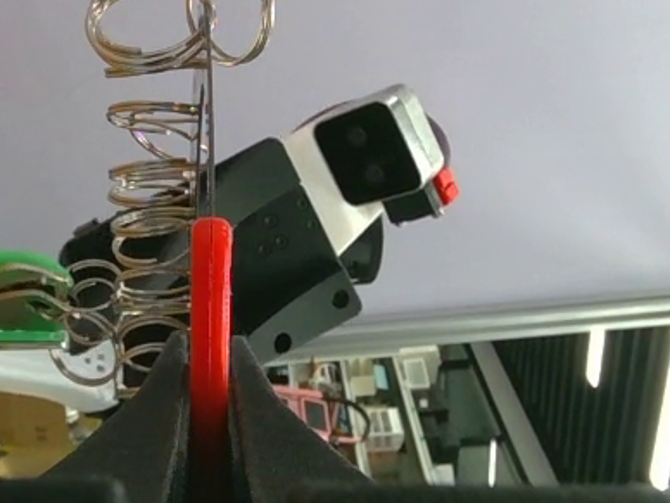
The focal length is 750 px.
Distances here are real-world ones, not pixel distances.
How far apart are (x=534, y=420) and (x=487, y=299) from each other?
152.93 inches

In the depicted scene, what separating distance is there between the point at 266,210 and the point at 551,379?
4.375m

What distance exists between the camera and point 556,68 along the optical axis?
0.781 meters

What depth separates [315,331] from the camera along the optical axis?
31.6 cm

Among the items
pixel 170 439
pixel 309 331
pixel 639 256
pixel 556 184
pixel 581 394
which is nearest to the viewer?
pixel 170 439

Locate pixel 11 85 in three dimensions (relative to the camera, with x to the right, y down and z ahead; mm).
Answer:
(-335, -172, 725)

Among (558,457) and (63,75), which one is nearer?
(63,75)

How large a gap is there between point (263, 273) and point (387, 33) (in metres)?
0.491

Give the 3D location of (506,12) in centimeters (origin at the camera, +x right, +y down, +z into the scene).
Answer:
(16.3, -23.1, 74.6)

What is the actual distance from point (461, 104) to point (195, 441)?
0.739m

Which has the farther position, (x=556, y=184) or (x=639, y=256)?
(x=639, y=256)

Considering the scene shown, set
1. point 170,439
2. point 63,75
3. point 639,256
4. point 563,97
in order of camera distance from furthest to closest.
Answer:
point 639,256
point 563,97
point 63,75
point 170,439

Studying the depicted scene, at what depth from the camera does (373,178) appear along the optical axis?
1.072 ft

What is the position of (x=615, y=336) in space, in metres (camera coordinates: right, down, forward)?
(1.345, 0.408, 3.922)

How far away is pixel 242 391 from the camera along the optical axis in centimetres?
10.5

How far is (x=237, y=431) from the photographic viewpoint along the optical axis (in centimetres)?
9.1

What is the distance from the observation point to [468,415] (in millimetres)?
4550

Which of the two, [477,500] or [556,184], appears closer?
[477,500]

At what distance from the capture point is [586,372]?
4239 mm

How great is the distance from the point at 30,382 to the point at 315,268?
353 millimetres

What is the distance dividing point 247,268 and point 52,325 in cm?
25.2

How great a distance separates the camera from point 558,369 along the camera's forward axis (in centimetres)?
440.3

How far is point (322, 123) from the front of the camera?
325 mm
